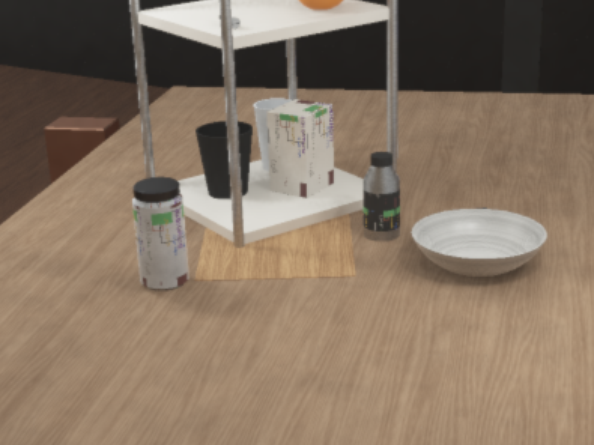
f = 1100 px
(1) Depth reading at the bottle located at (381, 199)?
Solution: 1.51 m or so.
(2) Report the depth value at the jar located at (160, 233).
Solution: Roughly 1.37 m.
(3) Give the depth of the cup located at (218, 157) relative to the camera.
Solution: Maybe 1.63 m.
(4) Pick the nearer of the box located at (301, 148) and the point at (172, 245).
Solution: The point at (172, 245) is closest.
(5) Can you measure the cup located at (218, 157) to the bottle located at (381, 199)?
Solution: Looks like 0.27 m.
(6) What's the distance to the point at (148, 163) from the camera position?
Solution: About 1.71 m from the camera.
